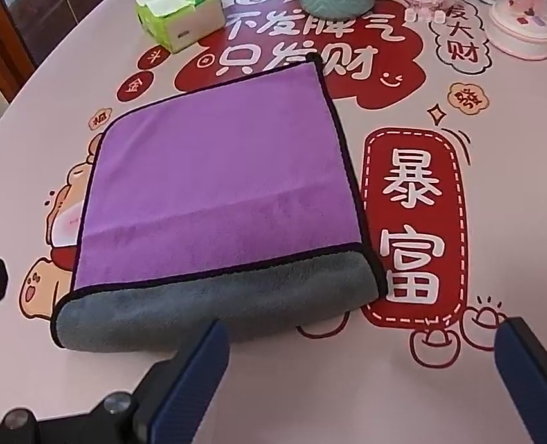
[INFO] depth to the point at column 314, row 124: 16.0 in.
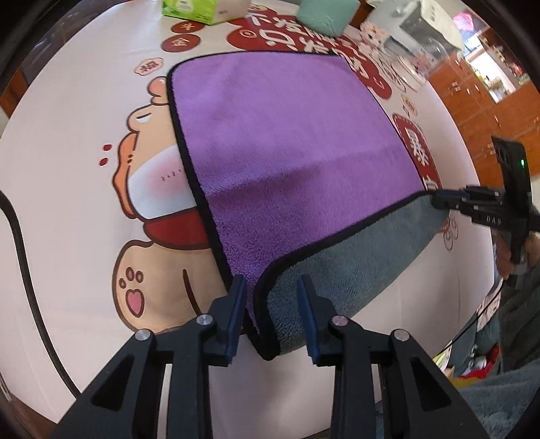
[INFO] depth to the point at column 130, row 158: 5.3 in.
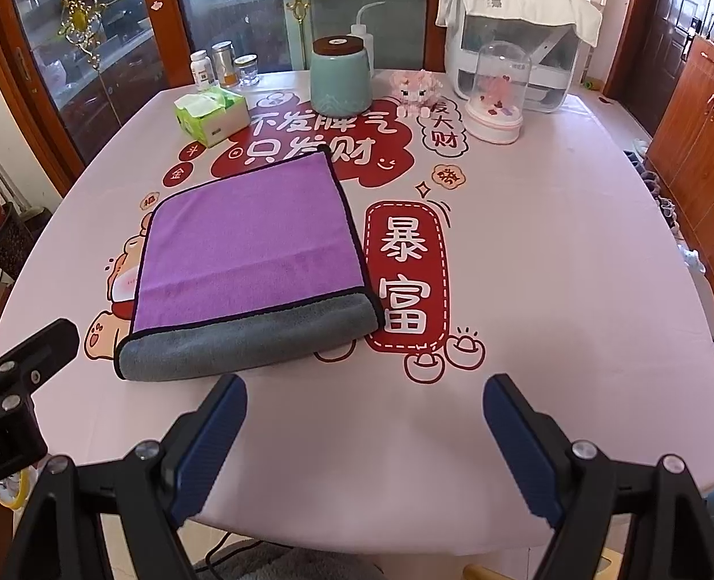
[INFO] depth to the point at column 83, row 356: 13.6 in.
